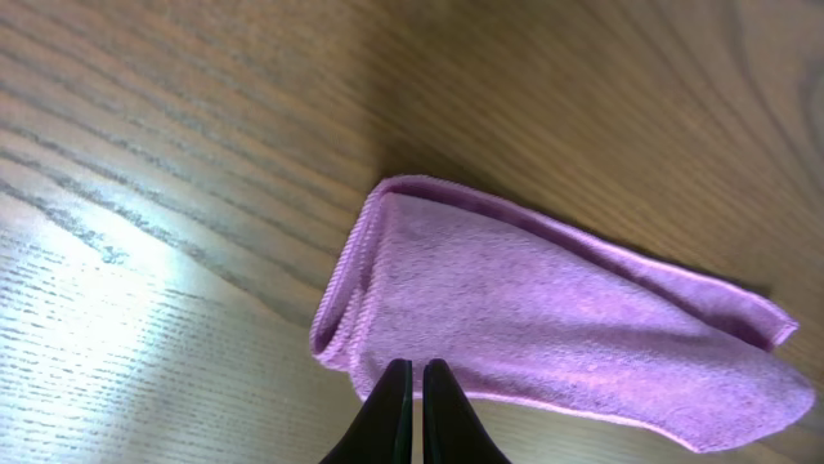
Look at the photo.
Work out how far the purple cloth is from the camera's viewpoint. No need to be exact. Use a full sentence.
The z-distance from the camera to the purple cloth is 21 cm.
